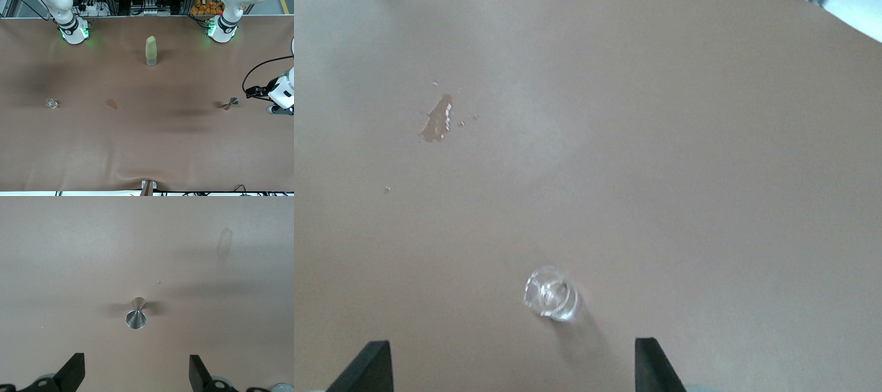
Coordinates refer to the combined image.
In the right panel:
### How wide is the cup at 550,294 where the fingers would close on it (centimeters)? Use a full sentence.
The physical width of the cup at 550,294 comes out to 7.1 cm.

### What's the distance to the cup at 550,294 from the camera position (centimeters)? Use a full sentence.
The cup at 550,294 is at a depth of 48.5 cm.

